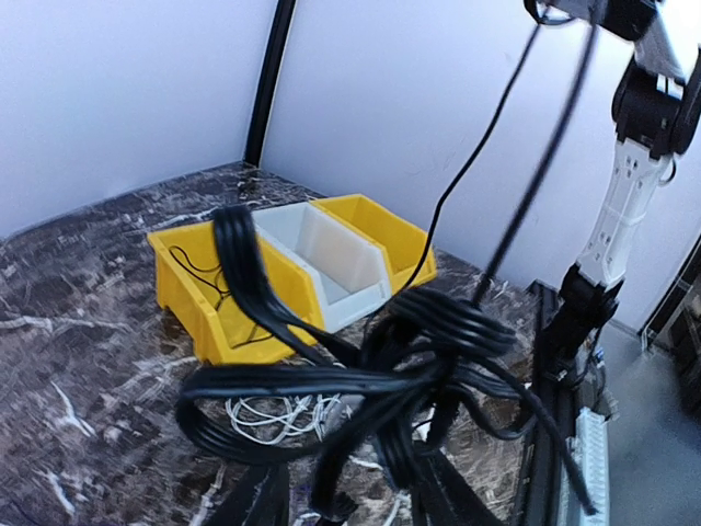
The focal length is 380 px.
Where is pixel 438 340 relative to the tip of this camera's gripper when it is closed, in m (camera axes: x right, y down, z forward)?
(0.024, -0.034, 0.005)

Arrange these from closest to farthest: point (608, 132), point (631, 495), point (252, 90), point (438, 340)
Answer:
point (438, 340), point (631, 495), point (608, 132), point (252, 90)

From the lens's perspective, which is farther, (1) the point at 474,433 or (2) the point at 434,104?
(2) the point at 434,104

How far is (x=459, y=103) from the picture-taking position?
65.7 cm

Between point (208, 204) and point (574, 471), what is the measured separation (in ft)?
2.161

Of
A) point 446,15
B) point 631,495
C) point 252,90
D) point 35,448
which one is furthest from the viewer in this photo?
point 252,90

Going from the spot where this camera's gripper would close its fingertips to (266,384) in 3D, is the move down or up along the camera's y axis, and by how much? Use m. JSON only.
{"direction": "up", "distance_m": 0.026}

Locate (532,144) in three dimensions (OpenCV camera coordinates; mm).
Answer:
(360, -226, 620)

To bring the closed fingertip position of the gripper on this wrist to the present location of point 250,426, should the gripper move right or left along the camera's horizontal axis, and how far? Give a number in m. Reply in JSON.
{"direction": "left", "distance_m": 0.081}

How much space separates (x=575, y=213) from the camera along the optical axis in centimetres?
62.4

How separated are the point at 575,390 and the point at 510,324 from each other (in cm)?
14.9

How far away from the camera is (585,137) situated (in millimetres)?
565

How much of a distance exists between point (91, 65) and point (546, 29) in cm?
77.3

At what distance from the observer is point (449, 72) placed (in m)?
0.642

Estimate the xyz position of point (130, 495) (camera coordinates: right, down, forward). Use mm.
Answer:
(-156, 172, 212)

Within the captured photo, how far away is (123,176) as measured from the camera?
593 mm

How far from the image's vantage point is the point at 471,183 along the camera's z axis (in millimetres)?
705

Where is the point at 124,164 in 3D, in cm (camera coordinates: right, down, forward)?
(-39.1, -17.9, 58.4)

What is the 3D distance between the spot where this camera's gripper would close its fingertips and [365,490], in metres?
0.227

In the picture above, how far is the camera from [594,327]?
17.21 inches

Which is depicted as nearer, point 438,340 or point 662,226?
point 438,340

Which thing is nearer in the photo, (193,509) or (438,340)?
(438,340)

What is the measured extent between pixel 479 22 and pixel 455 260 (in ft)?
1.520

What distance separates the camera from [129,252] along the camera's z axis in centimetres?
45.1

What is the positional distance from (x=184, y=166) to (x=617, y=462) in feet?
2.958

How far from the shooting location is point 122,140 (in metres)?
0.558

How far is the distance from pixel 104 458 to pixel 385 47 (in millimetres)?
796
